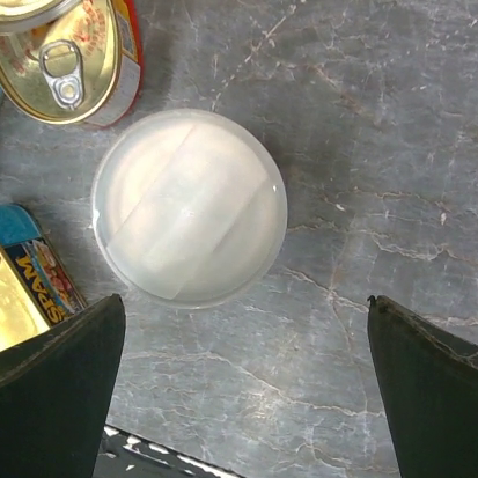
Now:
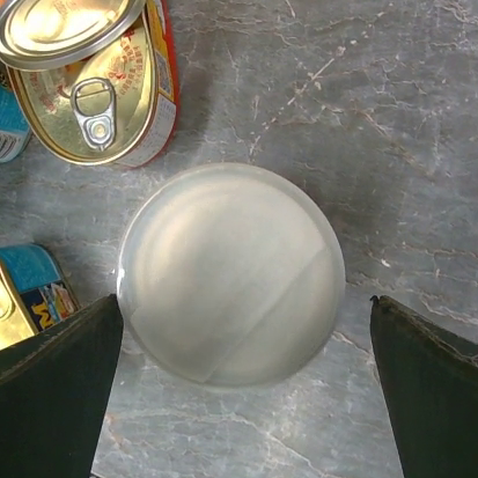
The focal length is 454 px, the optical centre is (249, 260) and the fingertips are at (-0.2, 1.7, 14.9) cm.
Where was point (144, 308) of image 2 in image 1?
[116, 239]
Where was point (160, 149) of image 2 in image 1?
[127, 108]
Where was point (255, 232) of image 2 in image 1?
[209, 167]
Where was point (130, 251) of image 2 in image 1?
[101, 193]
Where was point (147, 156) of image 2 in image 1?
[116, 115]
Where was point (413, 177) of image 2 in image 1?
[362, 126]
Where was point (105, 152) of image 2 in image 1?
[75, 111]
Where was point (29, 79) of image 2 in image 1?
out of view
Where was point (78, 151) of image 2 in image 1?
[49, 111]
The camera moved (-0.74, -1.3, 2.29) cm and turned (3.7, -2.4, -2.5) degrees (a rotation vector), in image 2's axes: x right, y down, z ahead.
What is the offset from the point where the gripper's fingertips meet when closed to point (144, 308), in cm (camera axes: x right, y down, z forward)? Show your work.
Match in image 1: (116, 239)
Lens distortion: small
Without the rotation = (116, 239) rotated by (-3.7, 2.4, 2.5) degrees = (137, 263)
Parallax in y = 263 − 308 = -45 px
Pixels from centre = 263 − 260 = 3 px
Depth = (focal length × move down − pixels from centre × move ahead) ÷ parallax = (454 × (-1.3) − 3 × 2.29) ÷ (-45) = (-590.2 − 6.87) ÷ (-45) = -597.07 ÷ (-45) = 13.3 cm
Right of the camera = (x − centre x) × depth ÷ focal length = (144 − 249) × 13.3 ÷ 454 = -3.1 cm
Down from the camera = (y − centre y) × depth ÷ focal length = (308 − 260) × 13.3 ÷ 454 = 1.4 cm
From the fingertips = (right, down, depth) − fingertips = (-3.1, 1.4, 13.3) − (-0.2, 1.7, 14.9) = (-2.9, -0.3, -1.6) cm
Is that point where the fingertips would close? maybe
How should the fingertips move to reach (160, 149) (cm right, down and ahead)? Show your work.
Match in image 1: (127, 108)
Lens distortion: small, but the point shifts too little to triangulate reliably
Depth ≈ 23.6 cm
Right of the camera = (x − centre x) × depth ÷ focal length = (160 − 249) × 23.6 ÷ 454 = -4.6 cm
Down from the camera = (y − centre y) × depth ÷ focal length = (149 − 260) × 23.6 ÷ 454 = -5.8 cm
From the fingertips = (right, down, depth) − fingertips = (-4.6, -5.8, 23.6) − (-0.2, 1.7, 14.9) = (-4.4, -7.5, 8.7) cm
Is that point where the fingertips would close? no
